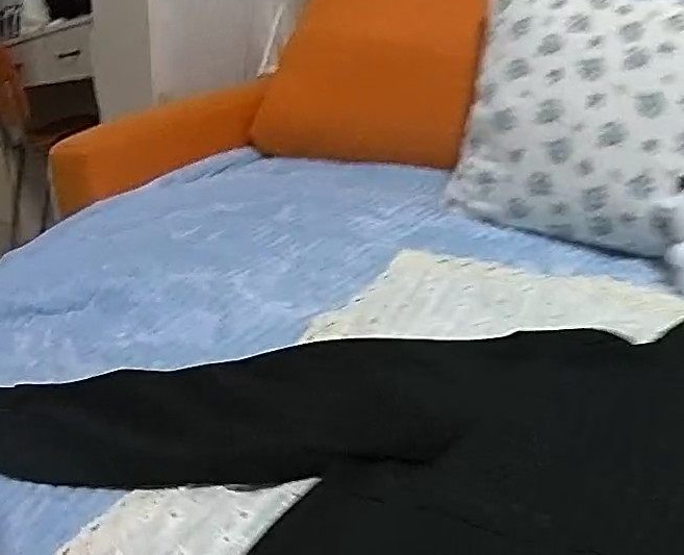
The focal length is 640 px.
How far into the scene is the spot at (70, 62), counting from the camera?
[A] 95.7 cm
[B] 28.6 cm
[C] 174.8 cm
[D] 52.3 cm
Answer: C
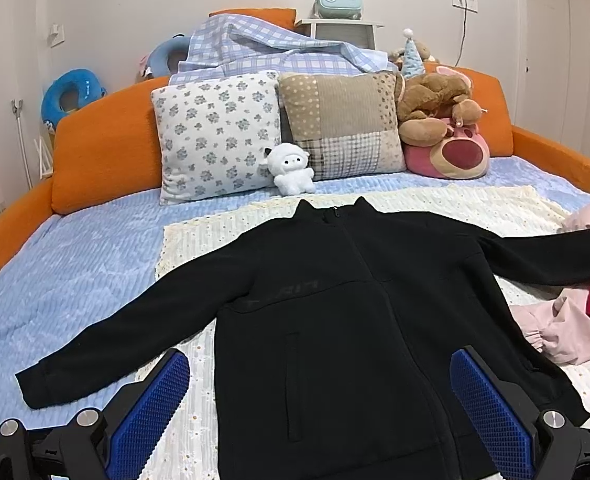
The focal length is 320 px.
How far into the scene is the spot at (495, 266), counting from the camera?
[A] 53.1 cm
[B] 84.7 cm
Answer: A
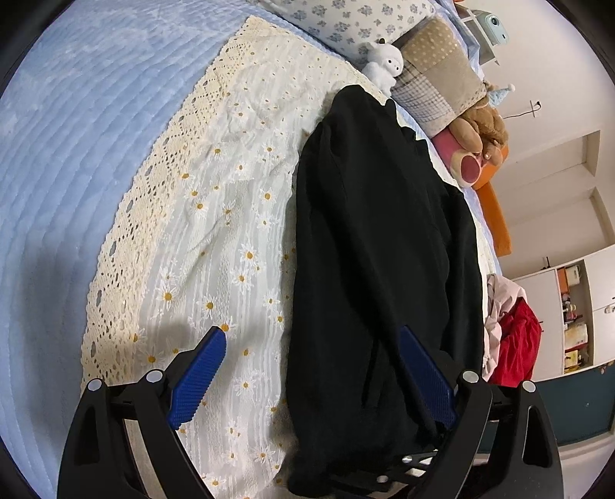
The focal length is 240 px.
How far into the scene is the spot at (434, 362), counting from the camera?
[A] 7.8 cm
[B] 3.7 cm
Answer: A
